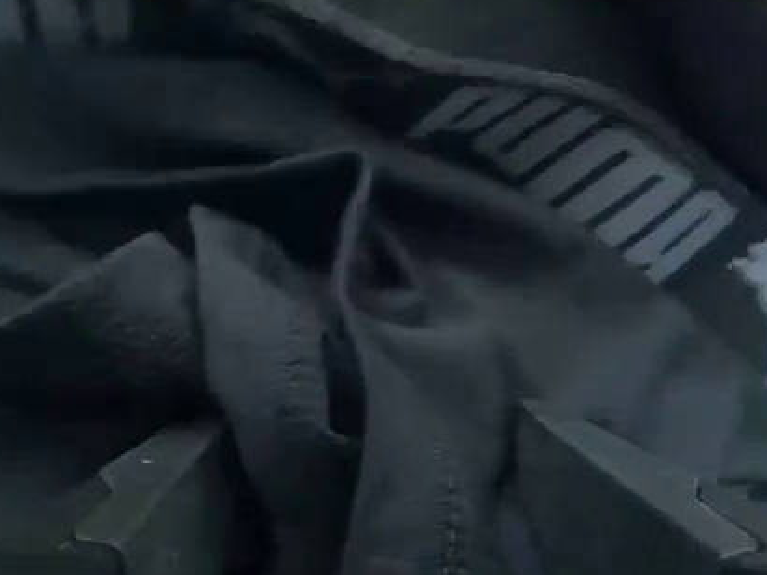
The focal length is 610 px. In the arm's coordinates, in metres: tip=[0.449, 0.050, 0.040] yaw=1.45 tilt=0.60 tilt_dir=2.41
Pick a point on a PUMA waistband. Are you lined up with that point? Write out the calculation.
PUMA waistband: at (594, 181)
Where the gripper would land if it went straight down: (374, 432)
Error right in the image ~ 0.043 m
Error up in the image ~ 0.047 m
Image right, in the arm's axes = (cos(yaw), sin(yaw)) = (cos(1.45), sin(1.45)) = (0.121, 0.993)
Image up, in the arm's axes = (-sin(yaw), cos(yaw)) = (-0.993, 0.121)
Move = error right * image right + error up * image up = 0.043 * (0.121, 0.993) + 0.047 * (-0.993, 0.121) = (-0.041, 0.048) m
Goal = tip + move = (0.449, 0.050) + (-0.041, 0.048) = (0.408, 0.098) m
Length of the move = sqrt((-0.041)**2 + 0.048**2) = 0.063 m
Lined up (within 0.02 m)? 0.063 >= 0.02, so no
